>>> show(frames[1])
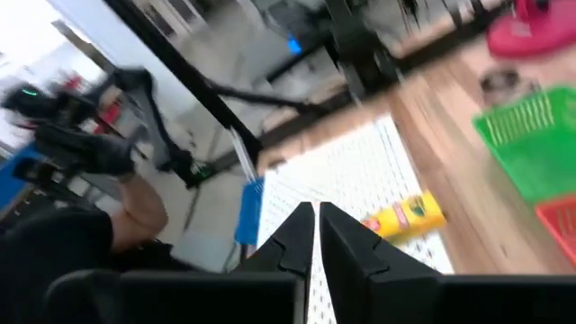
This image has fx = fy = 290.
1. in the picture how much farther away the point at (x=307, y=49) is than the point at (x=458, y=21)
32 cm
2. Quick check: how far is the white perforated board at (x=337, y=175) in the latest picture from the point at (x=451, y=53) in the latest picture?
46 cm
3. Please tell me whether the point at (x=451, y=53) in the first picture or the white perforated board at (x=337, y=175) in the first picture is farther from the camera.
the point at (x=451, y=53) in the first picture
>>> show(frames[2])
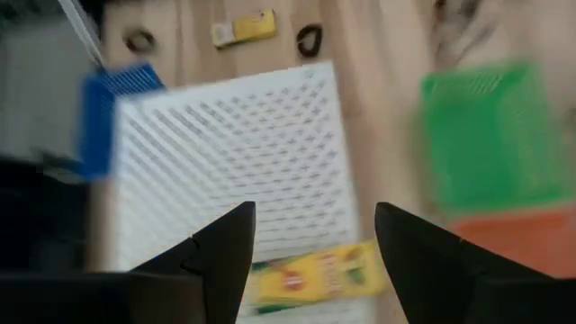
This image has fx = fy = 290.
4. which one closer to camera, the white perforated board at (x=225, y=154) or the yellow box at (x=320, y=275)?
the yellow box
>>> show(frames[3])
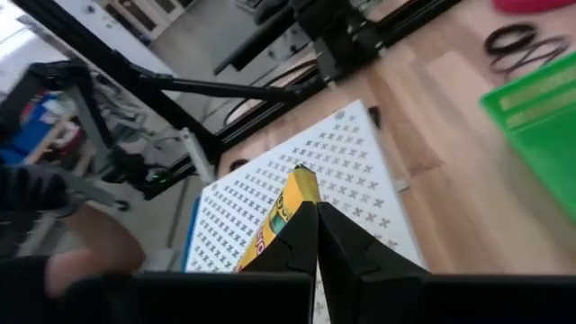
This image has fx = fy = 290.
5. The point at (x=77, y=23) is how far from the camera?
49 cm
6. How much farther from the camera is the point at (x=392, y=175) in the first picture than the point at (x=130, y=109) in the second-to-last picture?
5 cm
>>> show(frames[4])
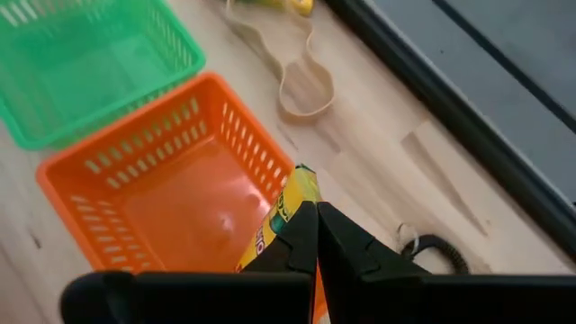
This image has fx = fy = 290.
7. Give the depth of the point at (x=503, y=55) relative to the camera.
156 cm
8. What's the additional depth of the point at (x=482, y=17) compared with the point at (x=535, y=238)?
139 cm
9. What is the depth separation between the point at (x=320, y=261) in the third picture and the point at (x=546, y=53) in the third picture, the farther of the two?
25 cm
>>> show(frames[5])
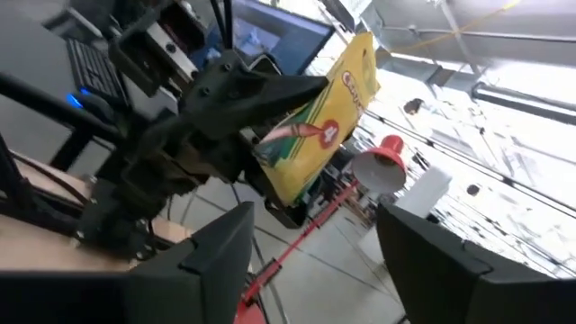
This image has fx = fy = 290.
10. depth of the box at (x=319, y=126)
14 cm
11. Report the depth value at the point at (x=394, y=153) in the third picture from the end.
39 cm
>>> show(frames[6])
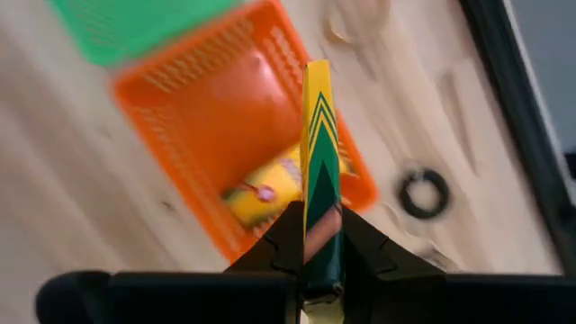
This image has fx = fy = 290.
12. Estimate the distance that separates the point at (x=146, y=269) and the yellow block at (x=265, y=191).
12 cm
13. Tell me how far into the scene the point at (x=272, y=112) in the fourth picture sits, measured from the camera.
25 cm
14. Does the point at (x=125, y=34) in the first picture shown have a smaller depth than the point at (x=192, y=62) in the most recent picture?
no
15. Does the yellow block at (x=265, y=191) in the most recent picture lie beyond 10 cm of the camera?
yes
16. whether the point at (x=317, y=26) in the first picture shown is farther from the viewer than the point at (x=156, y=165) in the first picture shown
yes
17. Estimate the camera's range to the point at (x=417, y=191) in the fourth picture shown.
24 cm
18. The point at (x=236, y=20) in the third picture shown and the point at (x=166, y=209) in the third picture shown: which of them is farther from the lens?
the point at (x=166, y=209) in the third picture shown
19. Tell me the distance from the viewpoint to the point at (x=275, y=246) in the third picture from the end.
7 cm
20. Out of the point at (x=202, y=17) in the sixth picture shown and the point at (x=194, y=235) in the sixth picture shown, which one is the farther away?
the point at (x=194, y=235) in the sixth picture shown
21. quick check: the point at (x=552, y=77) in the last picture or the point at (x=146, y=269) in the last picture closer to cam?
the point at (x=146, y=269) in the last picture
